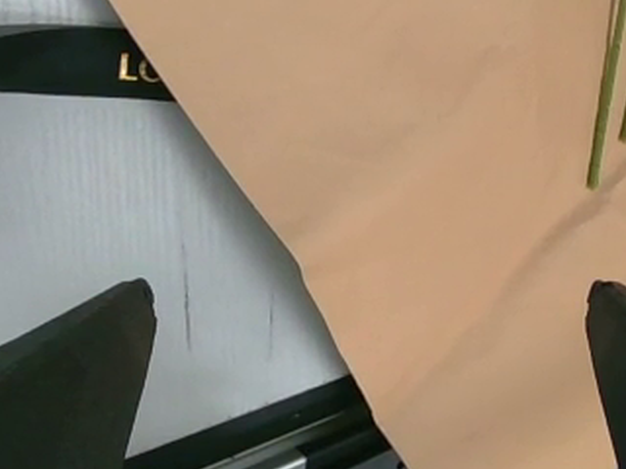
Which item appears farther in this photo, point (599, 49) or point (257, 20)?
point (599, 49)

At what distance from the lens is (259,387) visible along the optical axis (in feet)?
1.190

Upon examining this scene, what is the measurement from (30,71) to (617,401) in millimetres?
201

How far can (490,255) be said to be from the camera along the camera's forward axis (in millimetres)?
418

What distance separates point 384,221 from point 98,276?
12.7 cm

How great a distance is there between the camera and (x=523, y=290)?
0.450 meters

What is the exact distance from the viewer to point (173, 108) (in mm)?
288

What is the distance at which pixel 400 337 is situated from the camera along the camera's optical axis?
38.9 centimetres

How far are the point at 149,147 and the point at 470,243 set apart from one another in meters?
0.186

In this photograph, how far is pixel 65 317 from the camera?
126 millimetres

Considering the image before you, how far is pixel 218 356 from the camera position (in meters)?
0.341

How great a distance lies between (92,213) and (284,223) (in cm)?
7.2

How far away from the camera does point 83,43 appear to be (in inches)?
10.10

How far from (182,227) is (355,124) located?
82 mm

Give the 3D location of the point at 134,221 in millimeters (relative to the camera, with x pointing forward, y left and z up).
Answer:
(296, 66, 5)

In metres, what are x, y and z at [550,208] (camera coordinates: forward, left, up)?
(0.439, -0.137, 0.015)

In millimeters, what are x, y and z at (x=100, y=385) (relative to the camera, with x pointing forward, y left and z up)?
(126, 33, -24)

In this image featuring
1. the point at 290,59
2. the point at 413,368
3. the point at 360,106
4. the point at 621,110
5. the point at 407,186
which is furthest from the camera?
the point at 621,110

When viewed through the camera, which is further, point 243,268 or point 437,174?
point 437,174

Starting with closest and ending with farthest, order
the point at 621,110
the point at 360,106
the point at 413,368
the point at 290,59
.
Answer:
the point at 290,59, the point at 360,106, the point at 413,368, the point at 621,110

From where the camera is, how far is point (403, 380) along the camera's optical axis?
0.405 meters

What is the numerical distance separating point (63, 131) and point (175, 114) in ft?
0.133

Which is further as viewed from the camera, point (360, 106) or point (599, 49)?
point (599, 49)
